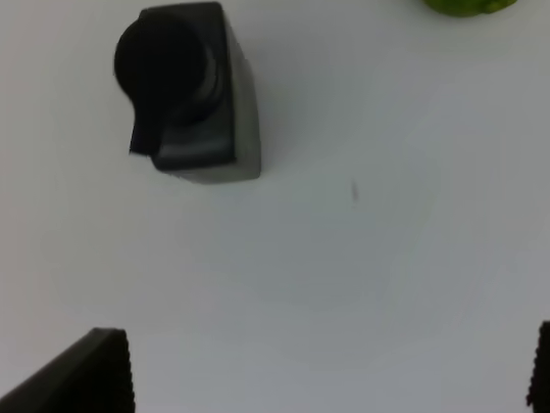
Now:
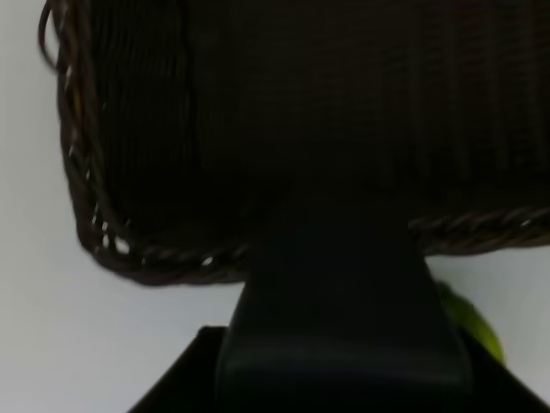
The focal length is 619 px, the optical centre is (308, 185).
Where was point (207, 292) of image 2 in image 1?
out of view
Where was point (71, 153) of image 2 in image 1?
out of view
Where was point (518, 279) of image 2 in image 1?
out of view
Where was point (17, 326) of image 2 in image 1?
out of view
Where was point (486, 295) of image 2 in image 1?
out of view
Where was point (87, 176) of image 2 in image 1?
out of view
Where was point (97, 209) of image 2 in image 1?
out of view
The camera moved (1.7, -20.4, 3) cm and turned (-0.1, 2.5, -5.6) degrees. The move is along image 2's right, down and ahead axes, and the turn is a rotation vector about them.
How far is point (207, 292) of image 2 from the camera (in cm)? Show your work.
Same point in image 1: out of view, so can't triangulate
Estimated depth ≈ 31.7 cm
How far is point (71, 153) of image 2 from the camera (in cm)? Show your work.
Same point in image 1: out of view, so can't triangulate
Estimated depth ≈ 22.9 cm
